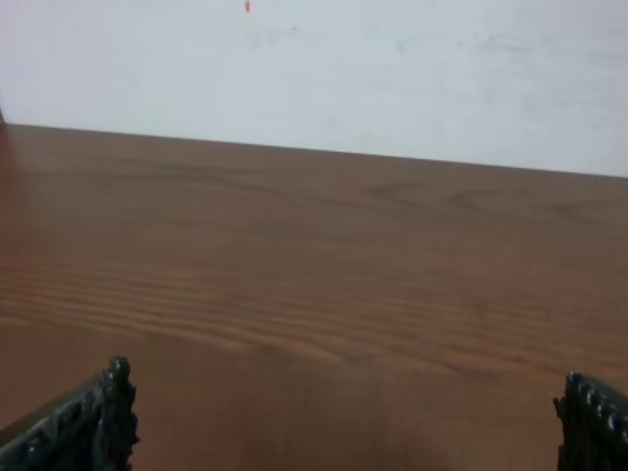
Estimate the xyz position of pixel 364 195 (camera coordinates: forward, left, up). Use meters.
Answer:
(0.516, -0.055, 0.043)

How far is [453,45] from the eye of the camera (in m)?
0.530

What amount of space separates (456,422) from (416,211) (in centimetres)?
25.1

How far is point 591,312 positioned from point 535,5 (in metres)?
0.341

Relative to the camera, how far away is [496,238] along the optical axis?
445mm

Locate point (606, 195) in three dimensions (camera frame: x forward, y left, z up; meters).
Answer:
(0.523, -0.336, 0.046)

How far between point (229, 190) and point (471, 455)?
1.174 ft

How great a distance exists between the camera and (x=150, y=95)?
0.624 meters

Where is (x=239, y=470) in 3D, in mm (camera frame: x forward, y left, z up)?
(257, 38, -123)

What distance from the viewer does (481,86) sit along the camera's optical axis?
0.548m

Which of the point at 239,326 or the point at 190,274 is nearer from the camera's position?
the point at 239,326

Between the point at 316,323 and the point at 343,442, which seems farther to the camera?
the point at 316,323

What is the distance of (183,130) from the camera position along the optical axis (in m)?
0.640

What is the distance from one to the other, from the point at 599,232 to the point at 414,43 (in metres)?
0.286

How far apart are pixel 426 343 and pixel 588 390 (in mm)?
256

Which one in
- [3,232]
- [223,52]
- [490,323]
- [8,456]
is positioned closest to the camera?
[8,456]

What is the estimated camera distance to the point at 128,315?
358 millimetres

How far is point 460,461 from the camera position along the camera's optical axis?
0.843ft

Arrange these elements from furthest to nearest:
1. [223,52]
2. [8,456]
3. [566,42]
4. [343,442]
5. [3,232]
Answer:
[223,52]
[566,42]
[3,232]
[343,442]
[8,456]

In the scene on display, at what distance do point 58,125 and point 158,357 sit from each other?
18.64 inches

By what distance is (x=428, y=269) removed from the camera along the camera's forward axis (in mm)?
403

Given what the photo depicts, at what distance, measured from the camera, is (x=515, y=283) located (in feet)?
1.270

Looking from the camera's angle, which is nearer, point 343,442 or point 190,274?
point 343,442
